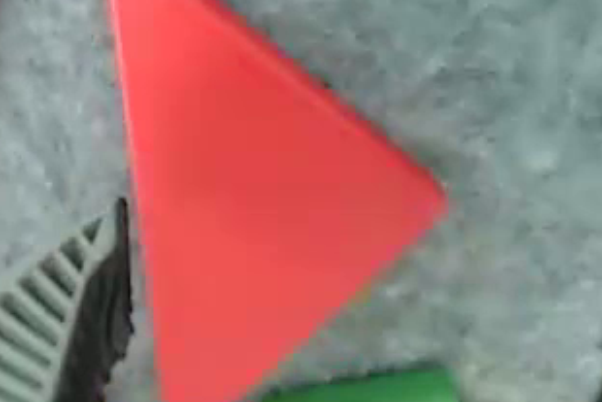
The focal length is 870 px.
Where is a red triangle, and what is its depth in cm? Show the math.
Position in the image: (278, 199)
Edge pixels: (135, 186), (403, 151)
Size in the image = sqrt((403 - 135)^2 + (186 - 151)^2) = 270 px
Actual size ≈ 4.1 cm
Distance = focal length * actual size / size in the image = 870 * 4.1 / 270 = 13.2 cm
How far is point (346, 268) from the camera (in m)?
0.14
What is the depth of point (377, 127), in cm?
13.7
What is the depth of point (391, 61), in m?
0.13
